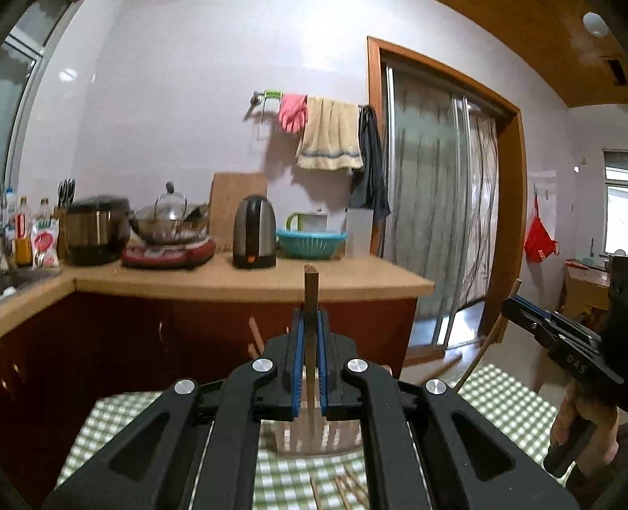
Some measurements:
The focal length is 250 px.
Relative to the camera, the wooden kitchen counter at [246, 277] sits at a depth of 0.686 meters.
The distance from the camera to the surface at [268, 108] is 1.039 meters.
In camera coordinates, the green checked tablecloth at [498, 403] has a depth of 0.382 meters.
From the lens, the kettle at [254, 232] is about 0.743 meters away.
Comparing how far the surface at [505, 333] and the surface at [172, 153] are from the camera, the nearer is the surface at [172, 153].
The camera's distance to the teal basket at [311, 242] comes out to 0.922 meters.
